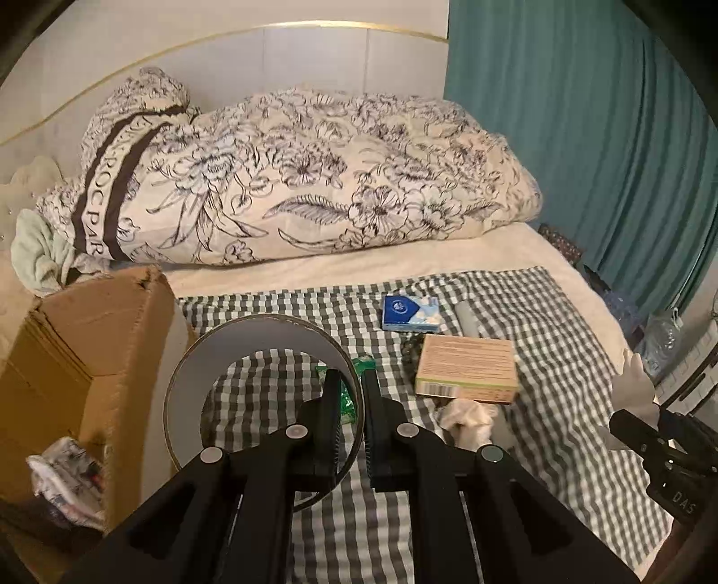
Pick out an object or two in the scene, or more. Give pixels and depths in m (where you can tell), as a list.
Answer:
- checked cloth (539, 315): 0.357 m
- green packet (345, 395)
- cardboard box (102, 341)
- tape roll (262, 360): 0.313 m
- blue tissue pack (410, 312): 0.344 m
- pale crumpled cloth (466, 416): 0.229 m

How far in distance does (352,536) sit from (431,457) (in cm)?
19.0

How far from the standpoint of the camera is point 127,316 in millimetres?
211

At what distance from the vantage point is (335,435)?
79mm

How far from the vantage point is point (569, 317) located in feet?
1.143

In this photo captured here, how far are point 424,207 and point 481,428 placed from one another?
37.2 cm

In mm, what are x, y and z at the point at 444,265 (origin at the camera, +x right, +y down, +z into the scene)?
(168, -74, 459)

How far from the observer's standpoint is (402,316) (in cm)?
34.1

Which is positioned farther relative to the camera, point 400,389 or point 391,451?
point 400,389

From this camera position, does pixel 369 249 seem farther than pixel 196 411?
Yes

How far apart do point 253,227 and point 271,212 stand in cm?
3.6

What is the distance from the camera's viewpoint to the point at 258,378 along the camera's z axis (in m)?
0.295

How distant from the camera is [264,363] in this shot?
31.1 cm

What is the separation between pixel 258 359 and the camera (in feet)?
1.028

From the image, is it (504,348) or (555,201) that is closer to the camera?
(504,348)

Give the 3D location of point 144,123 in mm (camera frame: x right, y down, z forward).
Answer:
(-413, -375, 349)

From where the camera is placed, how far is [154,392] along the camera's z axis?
14.7 cm

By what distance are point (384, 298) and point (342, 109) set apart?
18.49 inches
